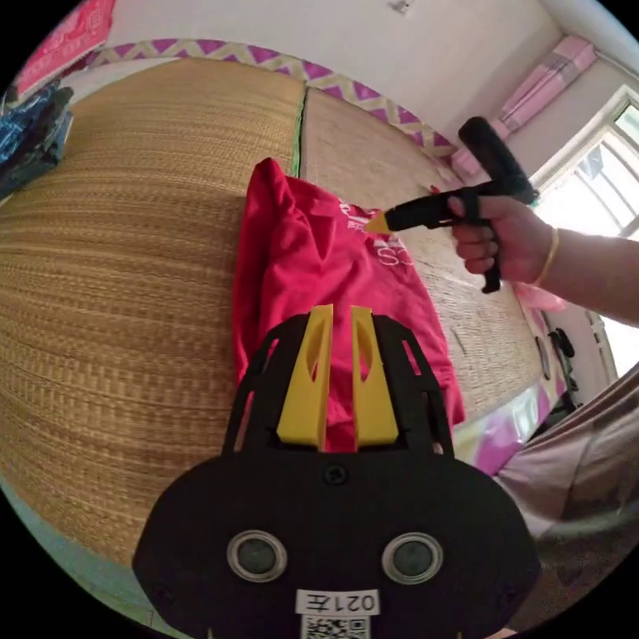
A string stretched from point <457, 163> to point <407, 141> would measure 636 mm.
A string stretched from point <381, 394> to point <163, 291> would measure 203 mm.
A string stretched from point <268, 301> to point <376, 426> would measure 152 mm.
